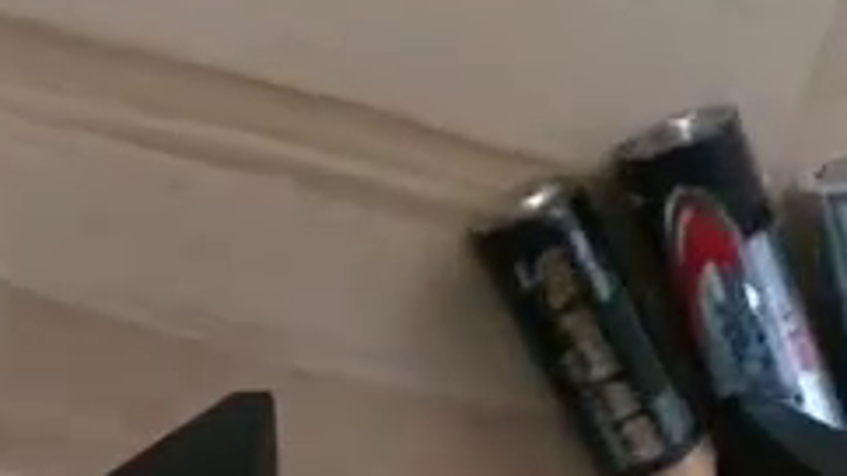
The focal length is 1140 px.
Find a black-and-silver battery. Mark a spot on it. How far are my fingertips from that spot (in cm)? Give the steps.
Where the fingertips would meet: pixel (516, 453), depth: about 11.0 cm
Black-and-silver battery: pixel (687, 169), depth: about 12.4 cm
Ahead = object depth - fingertip depth = 12.4 - 11.0 = 1.4 cm
Right of the fingertips: about 2.0 cm
Down from the fingertips: about -2.8 cm
Total distance = sqrt(ahead^2 + right^2 + down^2) = sqrt(1.4^2 + 2.0^2 + (-2.8)^2) = 3.7 cm
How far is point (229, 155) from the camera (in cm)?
13.4
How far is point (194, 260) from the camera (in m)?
0.138
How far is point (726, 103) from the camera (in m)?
0.133
